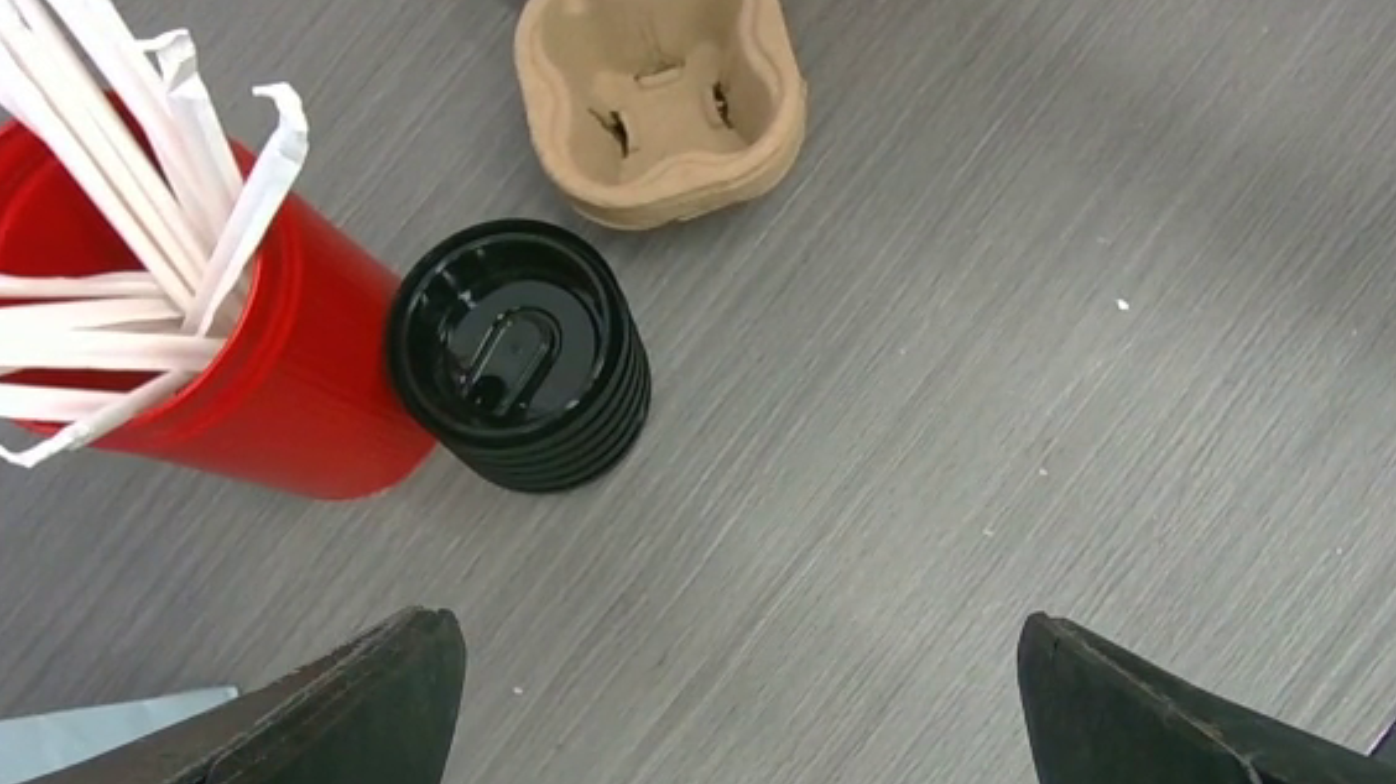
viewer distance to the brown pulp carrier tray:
41.1 cm
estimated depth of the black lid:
36.6 cm
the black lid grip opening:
8.6 cm
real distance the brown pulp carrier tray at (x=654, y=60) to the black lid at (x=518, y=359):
14.9 cm
